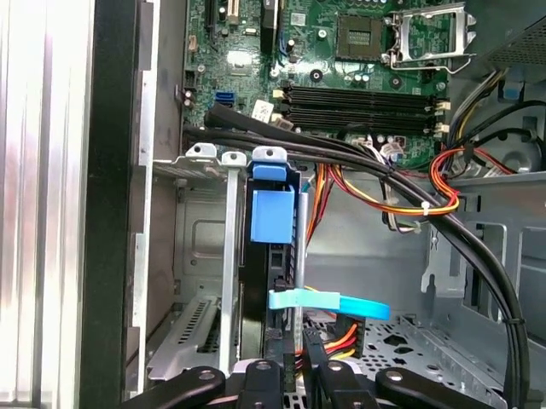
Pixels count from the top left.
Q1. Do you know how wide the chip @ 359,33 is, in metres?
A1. Best guess: 0.041 metres.

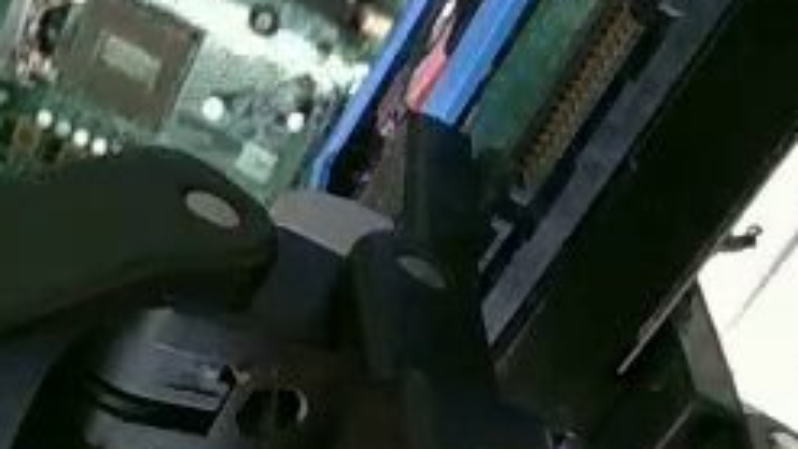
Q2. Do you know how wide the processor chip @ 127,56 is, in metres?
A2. Best guess: 0.042 metres.

